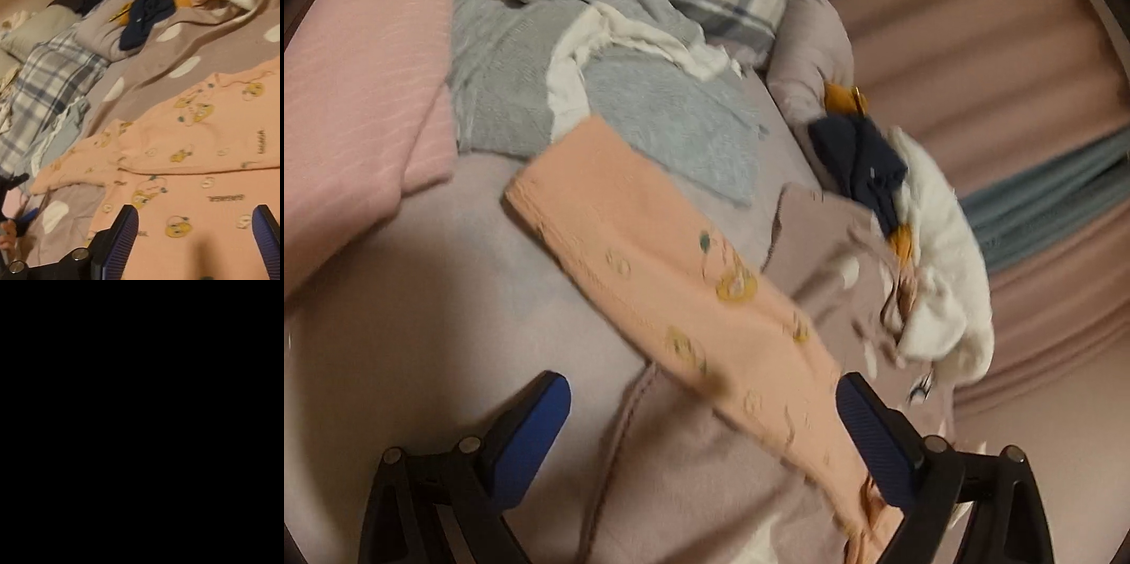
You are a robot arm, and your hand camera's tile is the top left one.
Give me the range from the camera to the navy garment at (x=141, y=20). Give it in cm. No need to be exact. 62 cm
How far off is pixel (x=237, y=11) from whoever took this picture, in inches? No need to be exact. 16 in
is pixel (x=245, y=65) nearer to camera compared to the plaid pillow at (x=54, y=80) yes
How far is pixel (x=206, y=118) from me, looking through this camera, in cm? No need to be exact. 26 cm
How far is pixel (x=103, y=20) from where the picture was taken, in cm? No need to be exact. 80 cm
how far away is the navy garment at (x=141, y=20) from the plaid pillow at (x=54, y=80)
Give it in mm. 340 mm
